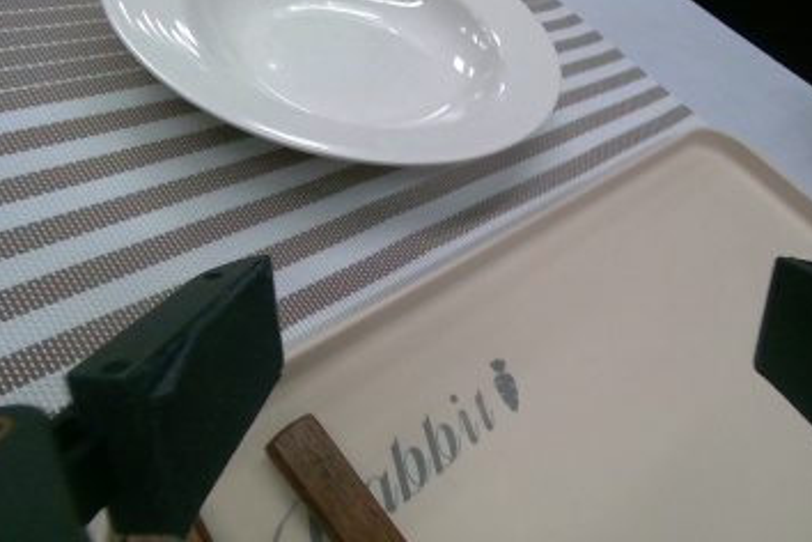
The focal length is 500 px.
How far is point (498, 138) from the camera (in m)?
0.219
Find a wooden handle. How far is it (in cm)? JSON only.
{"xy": [308, 458], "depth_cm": 14.3}
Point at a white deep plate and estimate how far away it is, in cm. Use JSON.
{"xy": [400, 76], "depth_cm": 27.4}
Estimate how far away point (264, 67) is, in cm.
24.1
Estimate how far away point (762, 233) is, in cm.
29.4
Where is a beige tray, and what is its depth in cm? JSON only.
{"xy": [650, 446], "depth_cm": 18.9}
